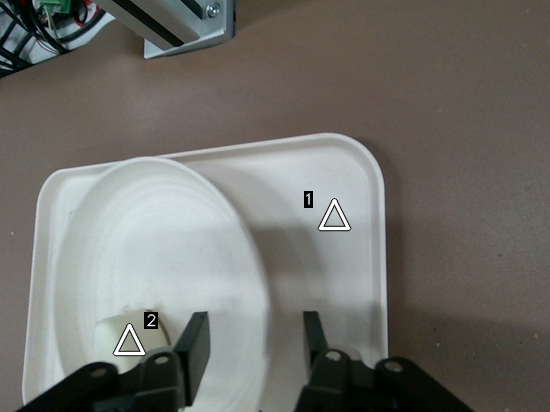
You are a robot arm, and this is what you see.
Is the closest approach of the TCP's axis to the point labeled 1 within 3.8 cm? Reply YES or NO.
NO

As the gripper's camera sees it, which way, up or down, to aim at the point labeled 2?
Down

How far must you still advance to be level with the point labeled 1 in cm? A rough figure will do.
4 cm

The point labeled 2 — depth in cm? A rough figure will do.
20 cm

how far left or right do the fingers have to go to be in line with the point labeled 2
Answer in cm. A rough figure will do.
Left by 8 cm

